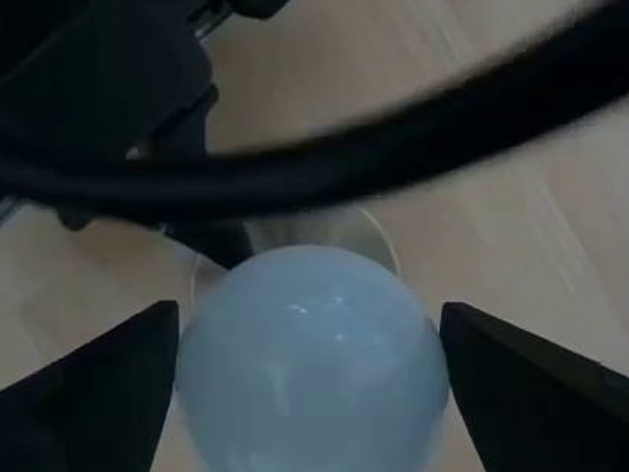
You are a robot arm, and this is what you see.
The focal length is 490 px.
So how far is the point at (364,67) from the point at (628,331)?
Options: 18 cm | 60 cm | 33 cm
18 cm
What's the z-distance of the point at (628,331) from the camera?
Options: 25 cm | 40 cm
25 cm
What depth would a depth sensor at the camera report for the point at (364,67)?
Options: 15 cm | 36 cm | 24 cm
24 cm
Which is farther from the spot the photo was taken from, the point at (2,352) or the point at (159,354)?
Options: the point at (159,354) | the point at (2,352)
the point at (2,352)
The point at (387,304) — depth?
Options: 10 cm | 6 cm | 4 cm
10 cm
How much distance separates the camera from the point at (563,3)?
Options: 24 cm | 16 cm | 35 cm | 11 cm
24 cm
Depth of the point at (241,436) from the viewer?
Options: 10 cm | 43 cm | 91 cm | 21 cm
10 cm
